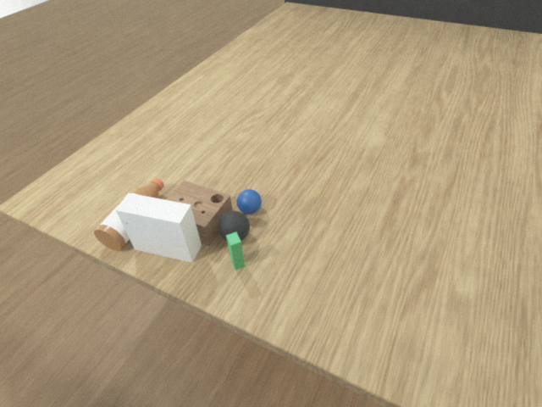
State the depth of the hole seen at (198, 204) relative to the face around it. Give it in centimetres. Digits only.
0.7
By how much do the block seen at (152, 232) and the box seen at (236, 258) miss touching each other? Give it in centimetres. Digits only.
7.5
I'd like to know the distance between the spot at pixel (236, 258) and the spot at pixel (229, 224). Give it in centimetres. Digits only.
7.2
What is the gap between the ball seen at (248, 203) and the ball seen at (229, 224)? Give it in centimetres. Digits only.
2.1
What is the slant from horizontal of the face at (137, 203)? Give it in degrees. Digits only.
0
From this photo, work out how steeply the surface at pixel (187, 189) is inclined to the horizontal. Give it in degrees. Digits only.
0
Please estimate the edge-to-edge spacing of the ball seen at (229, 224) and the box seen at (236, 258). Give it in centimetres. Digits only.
2.2
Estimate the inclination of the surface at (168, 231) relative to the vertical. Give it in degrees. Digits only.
0
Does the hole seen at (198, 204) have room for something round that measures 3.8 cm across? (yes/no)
No
